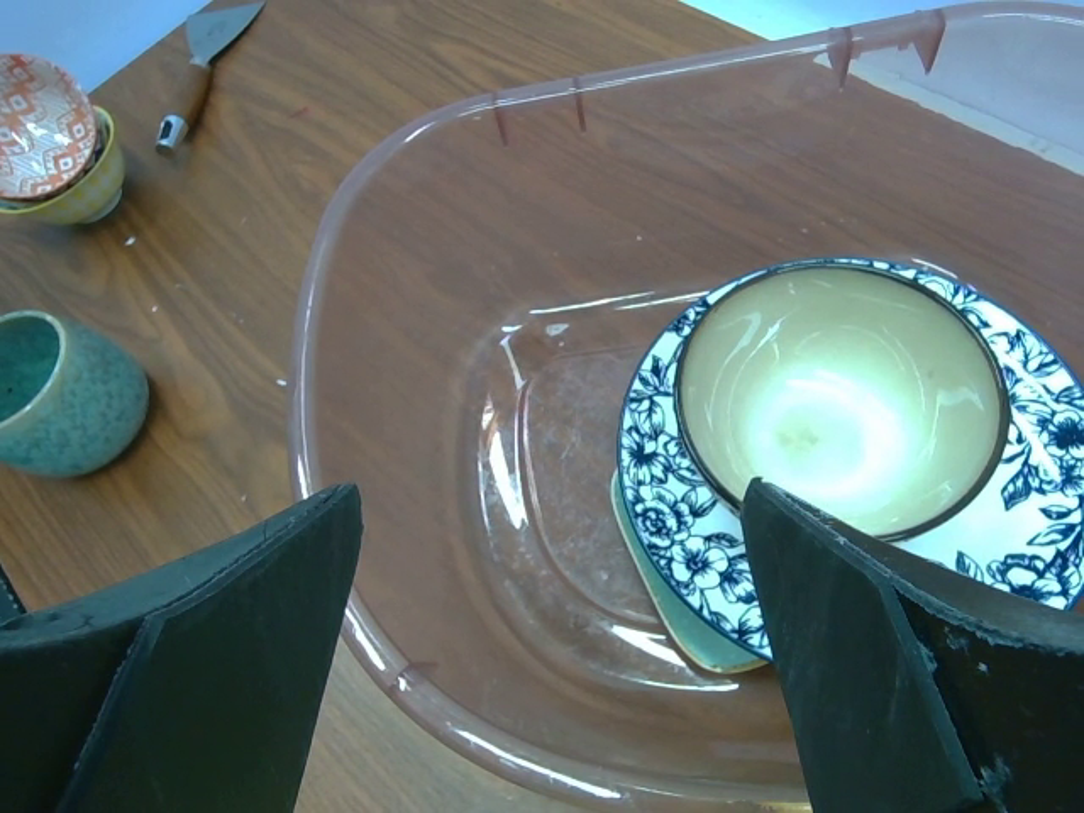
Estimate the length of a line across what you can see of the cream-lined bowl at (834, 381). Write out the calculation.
True size ≈ 12.7 cm
Opposite edges: (679, 361), (1005, 431)
Apparent size = sqrt((1005 - 679)^2 + (431 - 361)^2) = 333 px
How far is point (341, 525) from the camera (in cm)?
13.7
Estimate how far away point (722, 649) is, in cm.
33.3
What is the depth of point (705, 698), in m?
0.354
